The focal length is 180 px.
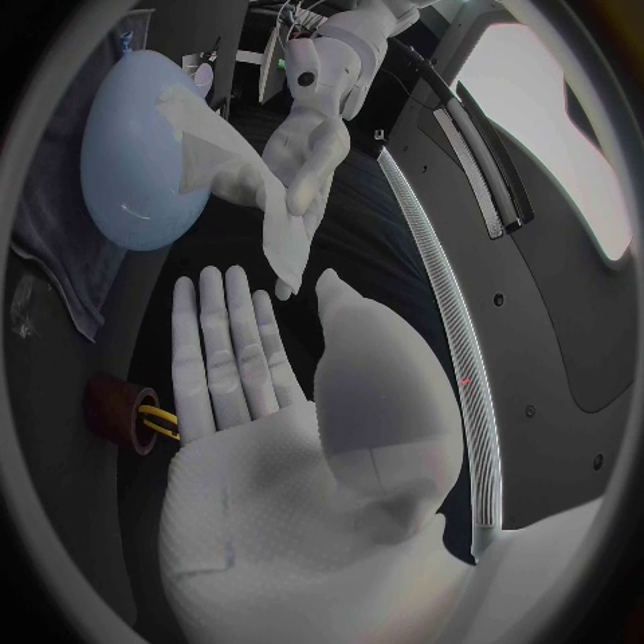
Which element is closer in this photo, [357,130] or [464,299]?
[464,299]

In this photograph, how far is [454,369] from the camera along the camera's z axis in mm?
1110

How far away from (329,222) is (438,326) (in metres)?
1.01

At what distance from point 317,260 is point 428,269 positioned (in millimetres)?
1156

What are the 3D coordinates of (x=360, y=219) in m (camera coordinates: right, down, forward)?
(0.338, -0.640, 1.296)

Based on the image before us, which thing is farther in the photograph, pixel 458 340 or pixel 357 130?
pixel 357 130

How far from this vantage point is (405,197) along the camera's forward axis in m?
1.74

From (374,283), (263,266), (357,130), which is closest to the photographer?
(263,266)

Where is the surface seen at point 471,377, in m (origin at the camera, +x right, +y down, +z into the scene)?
(1.131, 0.331, 1.003)

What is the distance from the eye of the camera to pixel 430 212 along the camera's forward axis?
1.47m

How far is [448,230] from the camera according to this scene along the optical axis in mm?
1292

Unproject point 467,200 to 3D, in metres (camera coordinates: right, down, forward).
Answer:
(1.292, -0.831, 1.086)

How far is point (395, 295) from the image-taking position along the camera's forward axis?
3.617ft

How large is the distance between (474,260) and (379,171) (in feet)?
5.28

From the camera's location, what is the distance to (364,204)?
1429 millimetres

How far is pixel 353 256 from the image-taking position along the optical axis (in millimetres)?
1081

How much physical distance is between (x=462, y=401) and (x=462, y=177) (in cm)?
152.7

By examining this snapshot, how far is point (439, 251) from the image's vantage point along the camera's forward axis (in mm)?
1370

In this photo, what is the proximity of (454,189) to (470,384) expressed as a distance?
1.36 meters

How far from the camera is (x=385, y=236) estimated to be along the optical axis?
4.435 ft

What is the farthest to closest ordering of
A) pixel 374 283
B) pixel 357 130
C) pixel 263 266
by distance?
pixel 357 130
pixel 374 283
pixel 263 266

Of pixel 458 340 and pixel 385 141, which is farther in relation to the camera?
pixel 385 141

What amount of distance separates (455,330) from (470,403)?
46.2 centimetres
